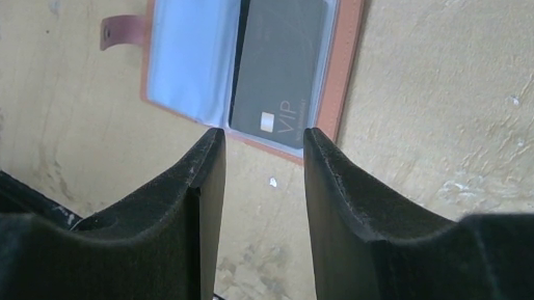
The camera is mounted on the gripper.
> Must the end effector translate rightward to align with the black VIP card at column 283, row 18?
yes
> what depth is the black VIP card at column 283, row 18 at
About 0.257 m.
